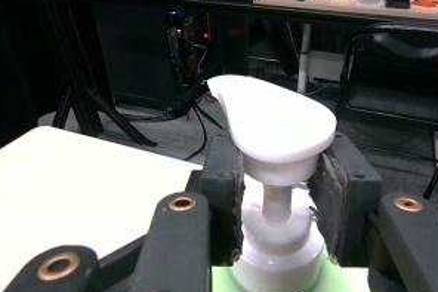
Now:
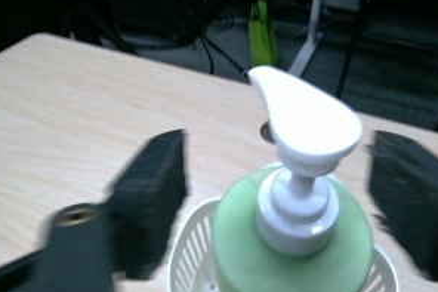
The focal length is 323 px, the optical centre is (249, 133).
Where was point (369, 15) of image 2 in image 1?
[350, 89]
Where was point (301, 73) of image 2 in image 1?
hidden
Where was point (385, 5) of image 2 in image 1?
[365, 79]
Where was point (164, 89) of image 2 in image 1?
[157, 181]
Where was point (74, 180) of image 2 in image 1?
hidden
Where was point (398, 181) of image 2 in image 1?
on the gripper
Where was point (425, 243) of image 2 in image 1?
on the gripper
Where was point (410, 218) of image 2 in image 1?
on the gripper
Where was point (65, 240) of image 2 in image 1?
on the gripper
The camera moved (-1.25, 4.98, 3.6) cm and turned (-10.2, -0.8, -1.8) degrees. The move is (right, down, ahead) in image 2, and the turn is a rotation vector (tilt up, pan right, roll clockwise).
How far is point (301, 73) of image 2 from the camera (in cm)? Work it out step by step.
In image 1: hidden, so can't triangulate
Depth by eye ≈ 157.2 cm
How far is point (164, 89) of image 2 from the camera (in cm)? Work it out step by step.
In image 1: (157, 181)
Lens distortion: small
With the camera's turn undone = (157, 181) rotated by (10.2, 0.8, 1.8) degrees = (162, 120)
Shift in y = 120 - 89 = 31 px
Pixels from centre = 120 - 133 = -13 px
Depth = (focal length × move down - pixels from centre × move ahead) / shift = (323 × 4.98 - (-13) × 3.6) / 31 = (1608.54 - (-46.8)) / 31 = 1655.34 / 31 = 53.4 cm
